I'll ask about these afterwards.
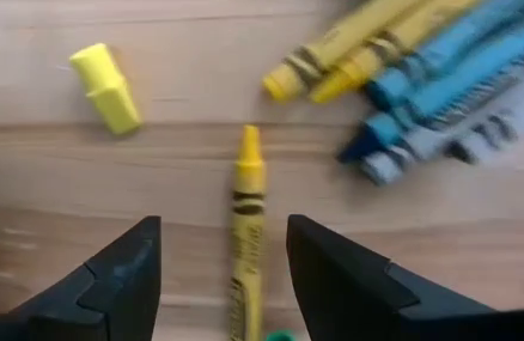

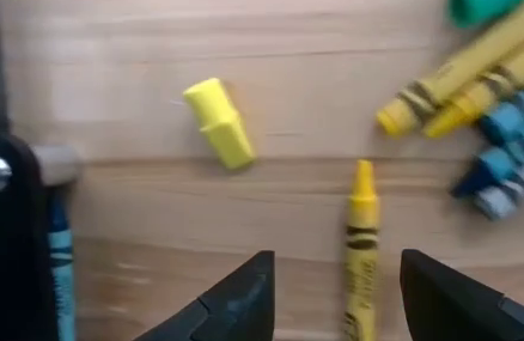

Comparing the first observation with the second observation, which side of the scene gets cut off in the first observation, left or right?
left
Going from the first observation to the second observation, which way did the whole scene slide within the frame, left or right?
right
